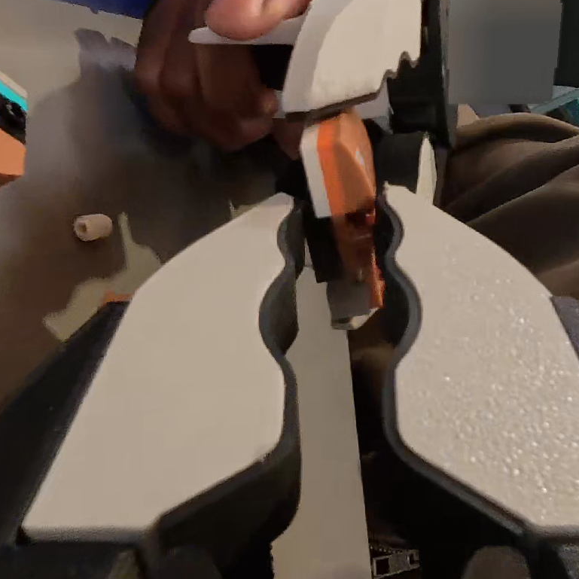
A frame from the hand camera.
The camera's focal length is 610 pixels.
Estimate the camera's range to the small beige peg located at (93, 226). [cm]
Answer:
From the viewpoint of this photo, the small beige peg located at (93, 226) is 18.8 centimetres away.
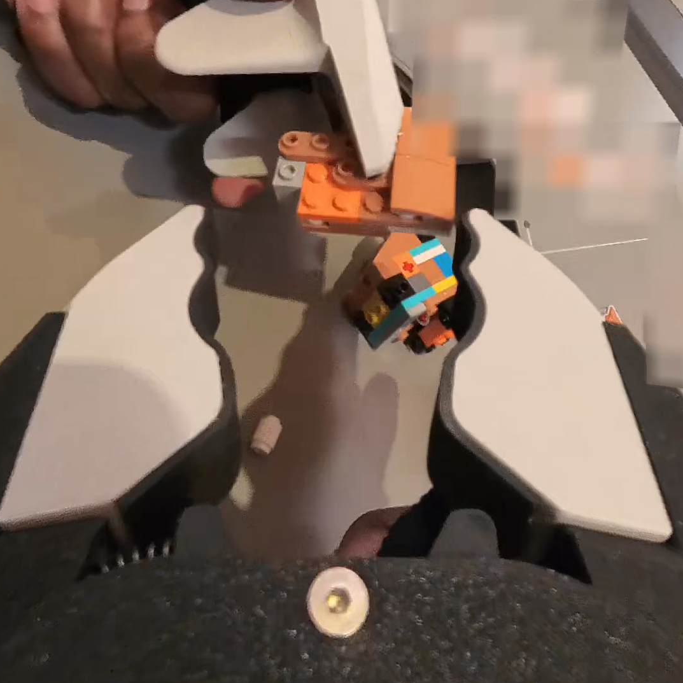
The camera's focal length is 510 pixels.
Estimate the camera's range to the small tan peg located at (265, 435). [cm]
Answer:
From the viewpoint of this photo, the small tan peg located at (265, 435) is 17.4 centimetres away.
